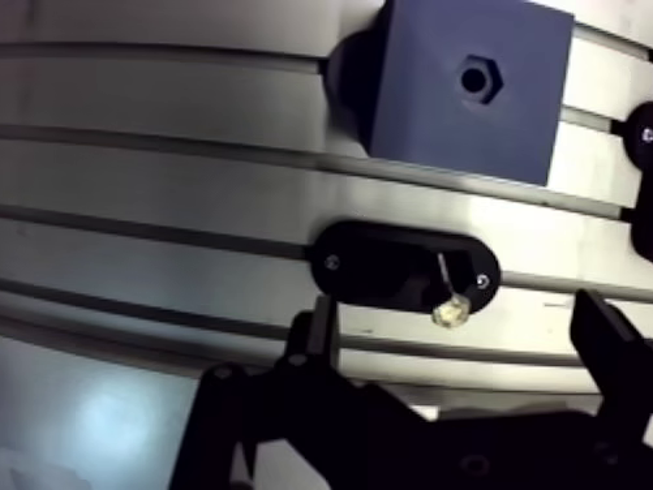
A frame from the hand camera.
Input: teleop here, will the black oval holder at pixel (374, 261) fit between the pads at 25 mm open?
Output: no
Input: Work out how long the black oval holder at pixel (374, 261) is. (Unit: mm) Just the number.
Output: 105
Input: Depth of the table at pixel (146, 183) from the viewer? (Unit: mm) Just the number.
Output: 254
